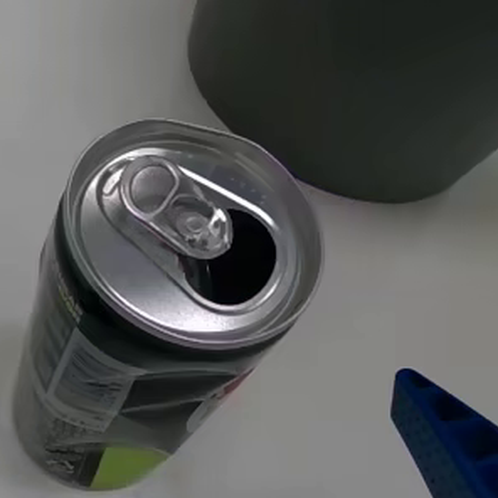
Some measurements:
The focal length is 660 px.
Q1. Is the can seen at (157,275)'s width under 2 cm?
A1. Nope.

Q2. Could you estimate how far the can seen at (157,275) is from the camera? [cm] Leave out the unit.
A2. 12

